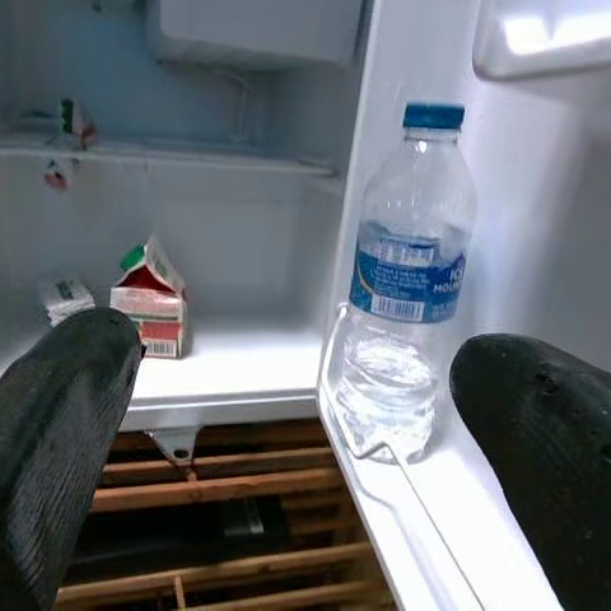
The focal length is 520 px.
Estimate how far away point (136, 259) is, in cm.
47.7
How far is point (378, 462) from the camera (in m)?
0.34
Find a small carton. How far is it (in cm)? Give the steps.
Location: (149, 292)
Edges: (123, 257), (182, 347)
Size in pixels = √((182 - 123)² + (347 - 257)²) = 108 px
True size ≈ 10.1 cm
Distance = focal length × true size / size in pixels = 520 × 10.1 / 108 = 48.6 cm
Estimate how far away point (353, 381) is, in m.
0.34
